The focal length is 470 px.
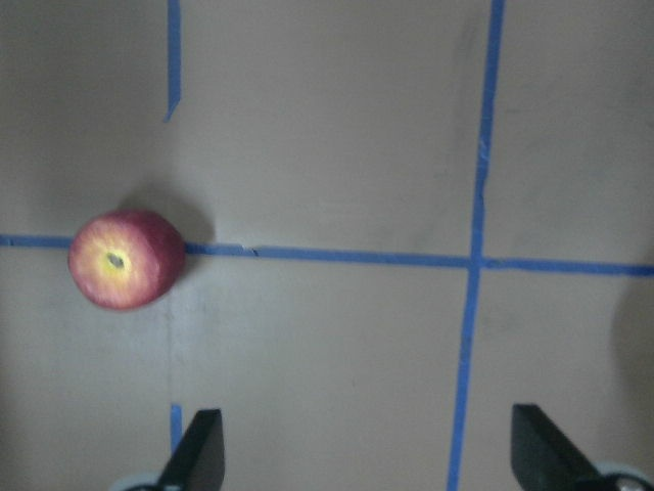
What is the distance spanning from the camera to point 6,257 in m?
0.391

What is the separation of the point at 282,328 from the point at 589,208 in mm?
268

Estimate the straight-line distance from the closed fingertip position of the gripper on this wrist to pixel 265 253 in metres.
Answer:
0.243

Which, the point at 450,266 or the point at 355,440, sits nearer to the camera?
the point at 450,266

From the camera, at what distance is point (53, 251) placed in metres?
0.390

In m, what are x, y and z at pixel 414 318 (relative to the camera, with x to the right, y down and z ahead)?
(0.068, 0.064, 0.395)

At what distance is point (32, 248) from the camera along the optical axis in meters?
0.389

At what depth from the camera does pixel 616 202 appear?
376 millimetres

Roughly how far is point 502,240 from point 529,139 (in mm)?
82

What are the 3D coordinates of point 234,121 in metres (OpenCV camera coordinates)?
(-0.077, -0.094, 0.369)

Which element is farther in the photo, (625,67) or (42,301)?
(42,301)

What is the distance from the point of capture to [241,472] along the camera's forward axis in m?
0.422

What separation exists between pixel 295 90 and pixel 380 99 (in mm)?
66

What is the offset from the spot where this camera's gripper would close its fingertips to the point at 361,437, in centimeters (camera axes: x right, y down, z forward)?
(1.4, 11.1, 25.6)

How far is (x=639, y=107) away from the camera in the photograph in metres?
0.363

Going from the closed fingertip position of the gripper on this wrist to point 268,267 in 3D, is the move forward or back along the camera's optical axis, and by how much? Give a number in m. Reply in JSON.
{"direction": "forward", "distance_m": 0.230}

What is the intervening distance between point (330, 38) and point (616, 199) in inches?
10.18

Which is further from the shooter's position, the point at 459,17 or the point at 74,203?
the point at 74,203

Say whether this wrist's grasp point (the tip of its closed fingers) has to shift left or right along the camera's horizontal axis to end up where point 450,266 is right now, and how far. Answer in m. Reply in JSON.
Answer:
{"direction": "right", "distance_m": 0.085}

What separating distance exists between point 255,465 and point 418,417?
151 millimetres

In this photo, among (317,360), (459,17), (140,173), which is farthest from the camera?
(317,360)

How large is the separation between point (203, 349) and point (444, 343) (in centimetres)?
20.4

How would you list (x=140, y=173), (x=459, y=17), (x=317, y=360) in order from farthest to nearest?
(x=317, y=360), (x=140, y=173), (x=459, y=17)

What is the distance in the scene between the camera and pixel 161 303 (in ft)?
1.302

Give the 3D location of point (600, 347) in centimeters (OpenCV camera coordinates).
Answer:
(22.6, 8.9, 39.8)

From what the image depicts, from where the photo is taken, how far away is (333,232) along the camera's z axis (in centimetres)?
38.3

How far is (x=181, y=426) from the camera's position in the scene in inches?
16.34
